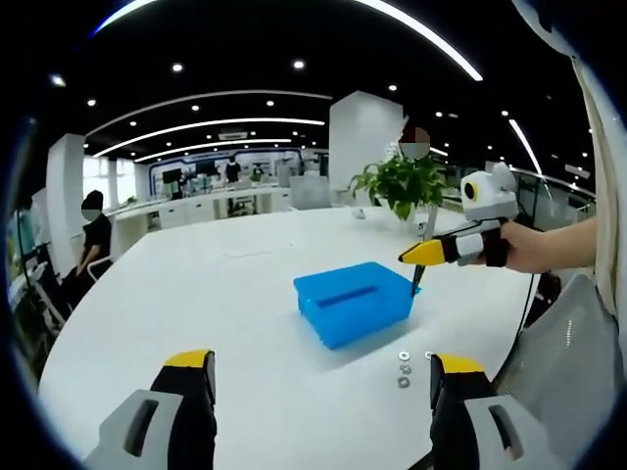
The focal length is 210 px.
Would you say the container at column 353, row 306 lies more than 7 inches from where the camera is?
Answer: yes
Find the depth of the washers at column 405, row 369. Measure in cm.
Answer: 21.2 centimeters
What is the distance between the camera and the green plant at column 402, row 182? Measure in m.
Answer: 0.640 meters
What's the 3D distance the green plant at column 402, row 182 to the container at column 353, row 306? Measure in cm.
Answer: 50.0 centimeters
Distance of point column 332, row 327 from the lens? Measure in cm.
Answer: 23.4 centimeters
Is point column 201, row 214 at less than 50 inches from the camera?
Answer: no
